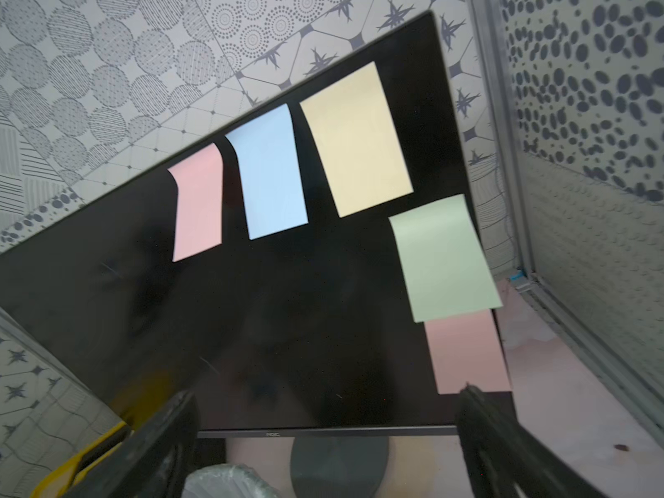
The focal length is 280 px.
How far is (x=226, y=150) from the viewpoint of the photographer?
0.21 meters

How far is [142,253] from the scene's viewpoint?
0.28m

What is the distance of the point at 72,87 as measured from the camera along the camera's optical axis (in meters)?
0.47

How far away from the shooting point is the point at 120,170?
54.3cm

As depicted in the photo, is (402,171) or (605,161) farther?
(605,161)

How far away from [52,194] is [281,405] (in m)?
0.63

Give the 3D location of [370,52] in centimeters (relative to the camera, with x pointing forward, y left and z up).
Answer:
(16.0, -2.2, 10.7)

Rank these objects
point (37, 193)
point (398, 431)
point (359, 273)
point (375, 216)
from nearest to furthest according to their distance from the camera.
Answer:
point (375, 216)
point (359, 273)
point (398, 431)
point (37, 193)

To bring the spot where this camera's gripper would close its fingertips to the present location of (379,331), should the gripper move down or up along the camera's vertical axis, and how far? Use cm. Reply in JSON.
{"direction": "down", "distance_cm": 2.4}

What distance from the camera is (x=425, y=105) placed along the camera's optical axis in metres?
0.17

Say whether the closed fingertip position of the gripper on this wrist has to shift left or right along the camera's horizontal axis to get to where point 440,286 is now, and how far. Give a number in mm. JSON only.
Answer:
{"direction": "right", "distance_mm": 73}

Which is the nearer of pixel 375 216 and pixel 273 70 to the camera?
pixel 375 216

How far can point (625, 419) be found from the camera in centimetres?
39.4

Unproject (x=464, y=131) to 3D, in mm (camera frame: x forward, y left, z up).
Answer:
(535, -251, 209)

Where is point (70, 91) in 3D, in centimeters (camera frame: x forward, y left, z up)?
(47.5, 46.6, 26.2)

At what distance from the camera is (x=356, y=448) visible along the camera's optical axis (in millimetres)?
520

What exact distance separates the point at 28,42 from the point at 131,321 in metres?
0.49

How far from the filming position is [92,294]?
1.082ft

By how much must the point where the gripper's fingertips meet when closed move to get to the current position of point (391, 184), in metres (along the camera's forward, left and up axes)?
(0.085, -0.041, 0.088)

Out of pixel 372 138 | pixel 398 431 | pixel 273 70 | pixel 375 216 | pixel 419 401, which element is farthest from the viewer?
pixel 273 70

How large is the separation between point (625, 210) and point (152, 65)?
2.393 feet

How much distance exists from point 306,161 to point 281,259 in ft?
0.29

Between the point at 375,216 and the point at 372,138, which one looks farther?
the point at 375,216

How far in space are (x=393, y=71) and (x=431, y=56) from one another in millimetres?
21

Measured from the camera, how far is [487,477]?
3.22 inches

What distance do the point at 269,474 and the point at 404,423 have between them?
0.39m

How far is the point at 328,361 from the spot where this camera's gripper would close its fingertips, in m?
0.22
